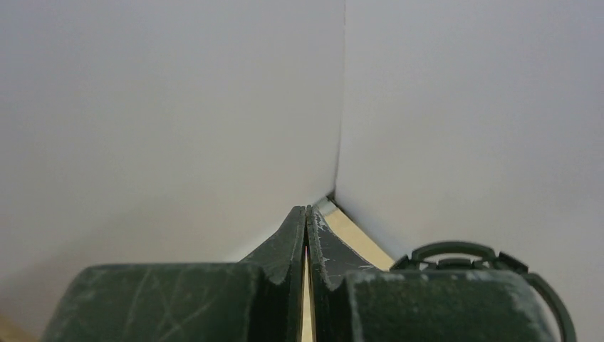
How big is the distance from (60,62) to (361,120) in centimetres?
37.3

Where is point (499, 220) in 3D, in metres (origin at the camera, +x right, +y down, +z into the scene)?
(0.231, 0.054, 0.370)

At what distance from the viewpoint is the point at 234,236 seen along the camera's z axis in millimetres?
533

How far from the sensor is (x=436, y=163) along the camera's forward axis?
1.347 feet

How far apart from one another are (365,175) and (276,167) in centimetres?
16.8

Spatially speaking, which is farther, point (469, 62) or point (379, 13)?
point (379, 13)

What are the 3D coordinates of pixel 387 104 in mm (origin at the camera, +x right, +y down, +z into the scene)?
(110, -98, 425)

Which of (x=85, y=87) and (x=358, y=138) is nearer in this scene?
(x=85, y=87)

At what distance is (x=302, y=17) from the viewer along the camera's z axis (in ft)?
1.195

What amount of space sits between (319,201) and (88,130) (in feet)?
1.466

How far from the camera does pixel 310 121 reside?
480mm

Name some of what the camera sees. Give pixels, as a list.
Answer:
- ring mount (492, 260)

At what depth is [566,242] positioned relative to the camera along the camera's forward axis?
1.038 feet

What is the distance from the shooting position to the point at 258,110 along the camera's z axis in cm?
40.2

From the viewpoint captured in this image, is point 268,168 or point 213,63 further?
point 268,168

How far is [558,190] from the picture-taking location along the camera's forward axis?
29.7cm

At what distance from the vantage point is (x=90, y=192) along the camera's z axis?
1.047 feet

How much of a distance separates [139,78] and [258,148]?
0.183 m
